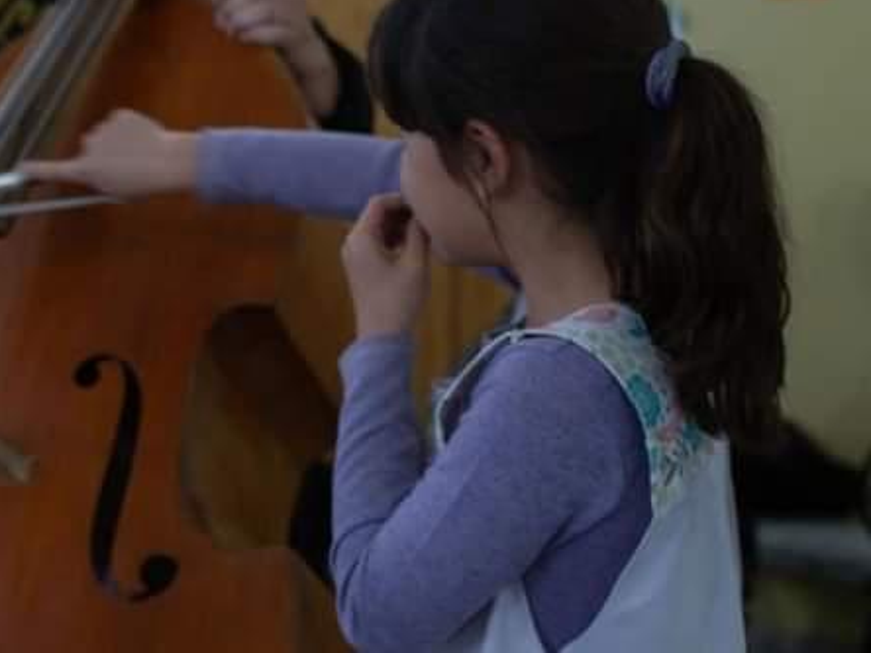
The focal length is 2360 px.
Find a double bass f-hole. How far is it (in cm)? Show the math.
Position in the image: (116, 491)
Edge pixels: (108, 355), (132, 601)
Span in the image = sqrt((132 - 108)^2 + (601 - 355)^2) = 247 px
Physical span: about 17.2 cm
Depth = focal length * physical span / span in the image = 2360 * 17.2 / 247 = 164.3 cm
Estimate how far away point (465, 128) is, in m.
1.492
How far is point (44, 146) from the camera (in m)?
1.878
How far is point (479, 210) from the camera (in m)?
1.523
